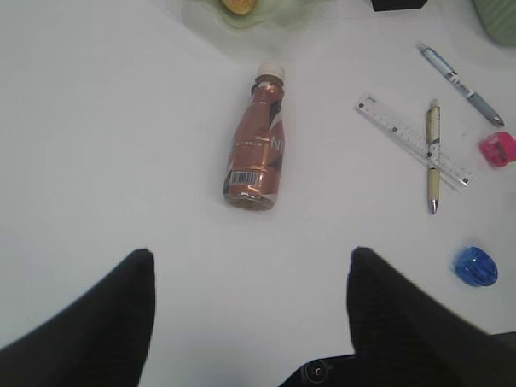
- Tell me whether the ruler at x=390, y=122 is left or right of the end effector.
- right
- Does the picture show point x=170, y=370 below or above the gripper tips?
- below
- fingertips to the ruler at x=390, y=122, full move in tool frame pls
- 6.9 inches right, 2.4 inches down, 15.9 inches forward
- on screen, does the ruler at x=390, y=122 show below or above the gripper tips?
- above
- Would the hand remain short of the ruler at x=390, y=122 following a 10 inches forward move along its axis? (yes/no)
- yes
